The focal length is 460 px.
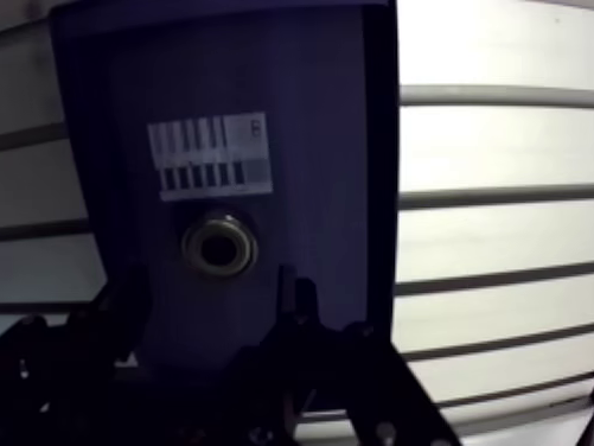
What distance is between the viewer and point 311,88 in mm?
178

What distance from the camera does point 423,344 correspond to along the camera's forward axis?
249 mm

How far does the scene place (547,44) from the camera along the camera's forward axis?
17.3 cm

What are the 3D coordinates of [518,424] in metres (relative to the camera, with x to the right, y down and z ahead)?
(0.163, 0.146, 0.281)

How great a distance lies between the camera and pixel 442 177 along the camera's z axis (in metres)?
0.202

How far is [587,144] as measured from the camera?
0.195 meters

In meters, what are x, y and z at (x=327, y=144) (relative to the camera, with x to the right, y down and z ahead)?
(0.013, -0.033, 0.188)

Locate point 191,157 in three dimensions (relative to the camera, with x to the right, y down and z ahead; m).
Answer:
(-0.045, -0.028, 0.189)

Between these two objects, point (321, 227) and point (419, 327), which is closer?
point (321, 227)

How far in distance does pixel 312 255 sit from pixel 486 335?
12.3 centimetres

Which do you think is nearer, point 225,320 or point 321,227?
point 321,227

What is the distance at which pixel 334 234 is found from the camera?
0.207 metres

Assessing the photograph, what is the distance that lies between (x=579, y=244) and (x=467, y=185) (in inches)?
3.40

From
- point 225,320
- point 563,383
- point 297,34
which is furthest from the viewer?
point 563,383

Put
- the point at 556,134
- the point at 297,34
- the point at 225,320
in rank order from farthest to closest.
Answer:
the point at 225,320 > the point at 556,134 > the point at 297,34

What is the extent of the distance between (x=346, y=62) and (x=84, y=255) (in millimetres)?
159

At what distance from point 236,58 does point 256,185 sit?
0.181ft

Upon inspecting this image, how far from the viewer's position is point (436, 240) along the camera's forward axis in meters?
0.218

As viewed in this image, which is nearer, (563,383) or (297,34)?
(297,34)

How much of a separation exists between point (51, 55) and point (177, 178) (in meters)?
0.083

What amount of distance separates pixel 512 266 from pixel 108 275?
20.5cm

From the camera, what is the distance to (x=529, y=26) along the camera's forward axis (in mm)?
170

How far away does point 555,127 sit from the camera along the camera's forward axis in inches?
7.55
